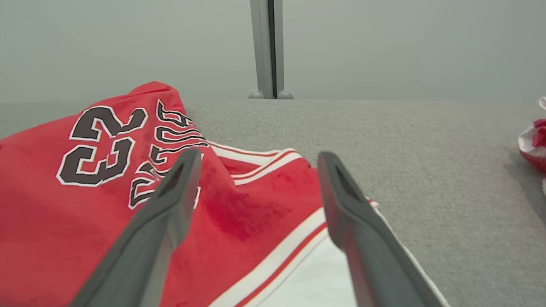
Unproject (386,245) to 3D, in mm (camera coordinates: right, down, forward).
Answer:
(28, 22, 73)

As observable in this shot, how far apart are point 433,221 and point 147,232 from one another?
0.212 metres

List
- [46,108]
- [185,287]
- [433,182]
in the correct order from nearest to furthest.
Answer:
[185,287] → [433,182] → [46,108]

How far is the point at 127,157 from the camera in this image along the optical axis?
0.252 m

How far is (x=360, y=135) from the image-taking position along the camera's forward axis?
31.8 cm

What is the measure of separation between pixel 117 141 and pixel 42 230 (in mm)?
93

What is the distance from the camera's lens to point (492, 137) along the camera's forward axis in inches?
12.25

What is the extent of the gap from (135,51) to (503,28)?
795mm

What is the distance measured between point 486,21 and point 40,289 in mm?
766

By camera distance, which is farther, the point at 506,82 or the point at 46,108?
the point at 506,82

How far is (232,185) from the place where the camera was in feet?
0.710

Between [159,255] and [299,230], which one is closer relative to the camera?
[159,255]

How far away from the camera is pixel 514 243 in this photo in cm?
20.4

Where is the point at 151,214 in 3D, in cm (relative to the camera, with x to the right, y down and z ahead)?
(-3.3, 1.6, 7.8)

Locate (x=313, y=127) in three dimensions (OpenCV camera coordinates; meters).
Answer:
(0.045, -0.030, 0.338)

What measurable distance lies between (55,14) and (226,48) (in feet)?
1.413

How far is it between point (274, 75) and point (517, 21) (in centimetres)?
49.5

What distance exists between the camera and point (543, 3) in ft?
1.761

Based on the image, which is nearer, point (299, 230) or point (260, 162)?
point (299, 230)

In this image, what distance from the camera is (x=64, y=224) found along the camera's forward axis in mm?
215

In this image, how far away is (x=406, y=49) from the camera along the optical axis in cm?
61.9

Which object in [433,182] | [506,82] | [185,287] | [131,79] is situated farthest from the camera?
[131,79]

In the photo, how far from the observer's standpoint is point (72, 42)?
702 millimetres
